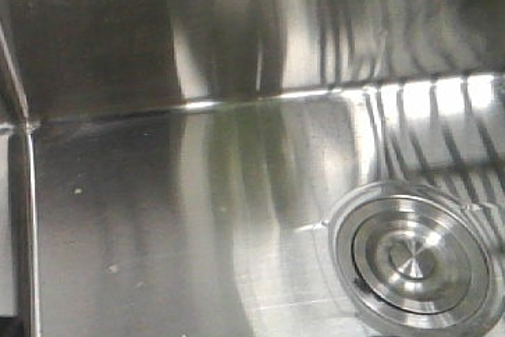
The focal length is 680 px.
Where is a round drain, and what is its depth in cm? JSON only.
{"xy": [411, 258], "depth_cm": 50.6}
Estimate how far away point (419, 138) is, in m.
0.564
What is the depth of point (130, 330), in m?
0.461
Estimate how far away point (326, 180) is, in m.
0.539
